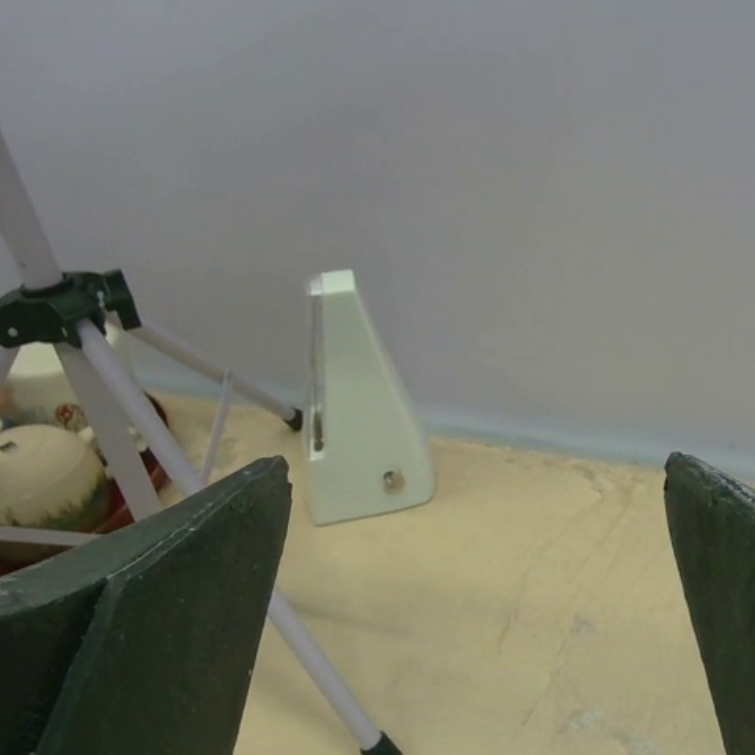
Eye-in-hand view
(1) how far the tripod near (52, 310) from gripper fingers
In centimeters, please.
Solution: ~31.1 centimeters
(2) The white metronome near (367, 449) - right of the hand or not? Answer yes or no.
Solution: No
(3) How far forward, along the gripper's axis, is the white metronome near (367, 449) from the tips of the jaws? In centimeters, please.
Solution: ~25.9 centimeters
